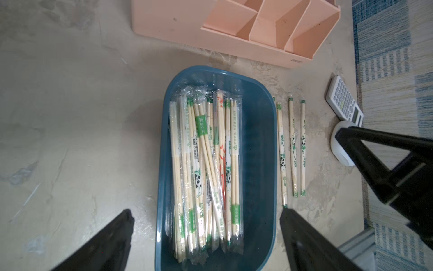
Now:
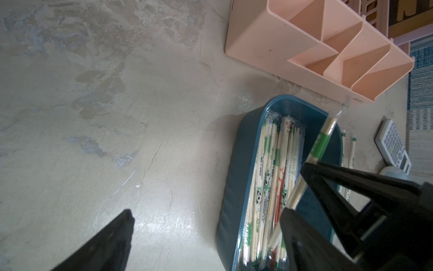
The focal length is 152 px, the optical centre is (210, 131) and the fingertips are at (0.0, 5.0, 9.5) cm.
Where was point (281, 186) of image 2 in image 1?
[223, 164]
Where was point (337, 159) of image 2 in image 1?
[273, 125]
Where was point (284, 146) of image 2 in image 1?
[220, 123]
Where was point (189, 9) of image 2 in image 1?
out of view
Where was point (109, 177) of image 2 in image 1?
[3, 199]
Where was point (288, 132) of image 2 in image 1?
[222, 107]
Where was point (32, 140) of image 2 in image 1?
out of view
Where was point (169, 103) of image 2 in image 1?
[69, 100]
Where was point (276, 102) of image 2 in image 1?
[192, 76]
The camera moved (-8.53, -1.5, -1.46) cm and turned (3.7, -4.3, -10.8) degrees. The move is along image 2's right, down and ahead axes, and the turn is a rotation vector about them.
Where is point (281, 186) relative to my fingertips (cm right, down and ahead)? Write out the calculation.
Match in image 1: (223, 164)
Lens distortion: small
Without the rotation = (223, 164) rotated by (-3.7, 4.3, 10.8) degrees = (227, 178)
Disparity in x = 227 − 281 = -54 px
Pixels from centre = 227 − 210 = 17 px
Depth = (focal length × move right − pixels from centre × move ahead) / disparity = (152 × (-8.53) − 17 × (-1.46)) / (-54) = (-1296.56 − (-24.82)) / (-54) = -1271.74 / (-54) = 23.6 cm
Right of the camera ≈ 11.2 cm
Down from the camera ≈ 8.0 cm
From the fingertips = (right, down, depth) − fingertips = (11.2, 8.0, 23.6) − (0.0, 5.0, 9.5) = (11.2, 3.0, 14.1) cm
Would the fingertips close on that exact spot? no
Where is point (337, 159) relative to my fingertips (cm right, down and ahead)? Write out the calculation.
Match in image 1: (273, 125)
Lens distortion: small
Without the rotation = (273, 125) rotated by (-3.7, 4.3, 10.8) degrees = (286, 148)
Disparity in x = 286 − 337 = -51 px
Pixels from centre = 286 − 210 = 76 px
Depth = (focal length × move right − pixels from centre × move ahead) / disparity = (152 × (-8.53) − 76 × (-1.46)) / (-51) = (-1296.56 − (-110.96)) / (-51) = -1185.6 / (-51) = 23.2 cm
Right of the camera ≈ 19.7 cm
Down from the camera ≈ 3.9 cm
From the fingertips = (right, down, depth) − fingertips = (19.7, 3.9, 23.2) − (0.0, 5.0, 9.5) = (19.7, -1.1, 13.7) cm
Would the fingertips close on that exact spot? no
